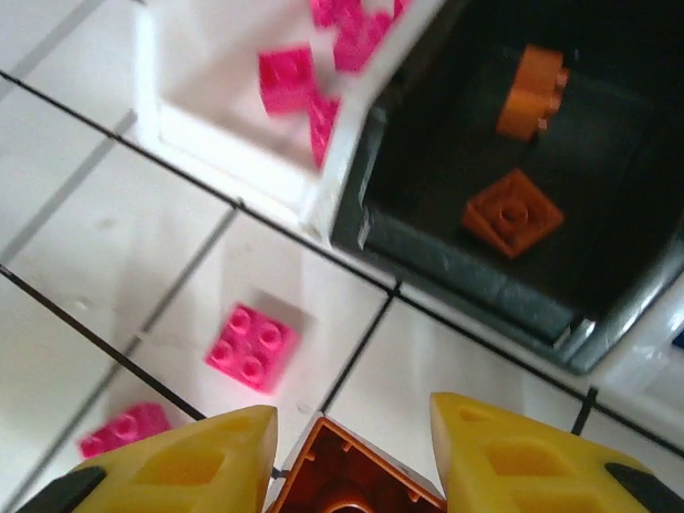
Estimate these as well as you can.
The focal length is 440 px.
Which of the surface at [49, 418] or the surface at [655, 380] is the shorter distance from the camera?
the surface at [655, 380]

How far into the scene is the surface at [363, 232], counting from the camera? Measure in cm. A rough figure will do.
roughly 19cm

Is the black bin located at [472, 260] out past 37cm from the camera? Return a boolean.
false

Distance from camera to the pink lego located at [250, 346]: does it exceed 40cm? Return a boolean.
false

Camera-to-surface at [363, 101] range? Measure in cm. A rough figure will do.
roughly 17cm

